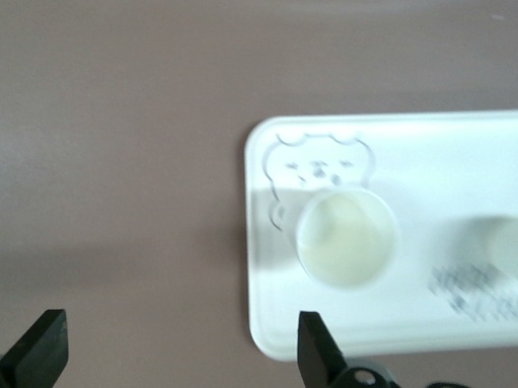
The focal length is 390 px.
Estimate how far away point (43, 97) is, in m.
0.341
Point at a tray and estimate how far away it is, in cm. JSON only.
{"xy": [448, 171], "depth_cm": 36.8}
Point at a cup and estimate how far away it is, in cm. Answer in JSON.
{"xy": [342, 234], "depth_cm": 36.4}
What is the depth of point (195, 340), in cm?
36.4
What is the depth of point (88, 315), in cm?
35.6
